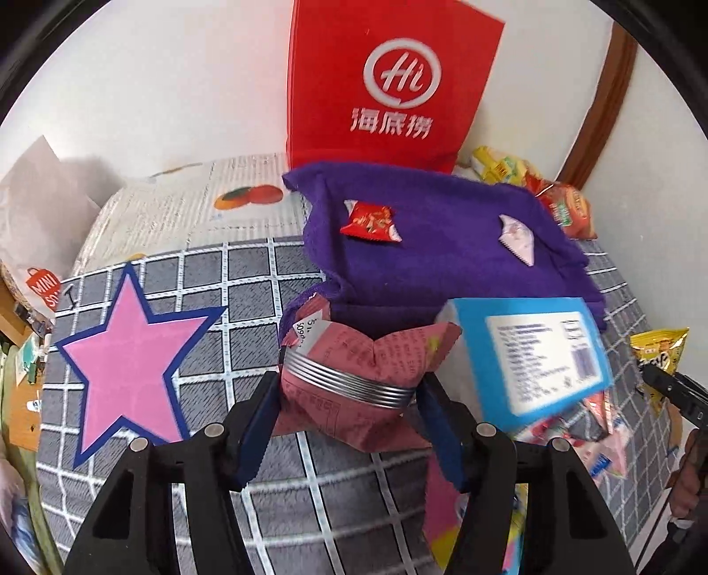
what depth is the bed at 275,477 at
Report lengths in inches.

5.4 in.

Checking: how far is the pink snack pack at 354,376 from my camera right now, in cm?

9.9 cm.

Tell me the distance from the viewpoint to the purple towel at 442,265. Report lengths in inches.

10.0 in.

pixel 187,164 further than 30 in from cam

No.

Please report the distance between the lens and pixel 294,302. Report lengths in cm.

17.5 cm.

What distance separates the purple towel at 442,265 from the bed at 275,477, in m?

0.232 m.

